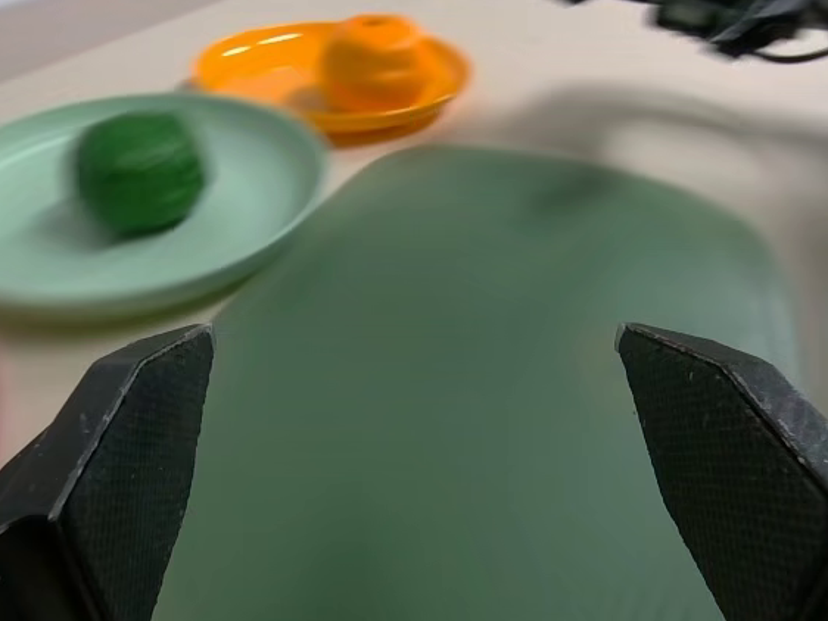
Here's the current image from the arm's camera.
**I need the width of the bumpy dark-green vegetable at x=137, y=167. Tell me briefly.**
The physical width of the bumpy dark-green vegetable at x=137, y=167 comes out to 0.053 metres.

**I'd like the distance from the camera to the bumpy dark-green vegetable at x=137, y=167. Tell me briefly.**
The bumpy dark-green vegetable at x=137, y=167 sits 0.248 metres from the camera.

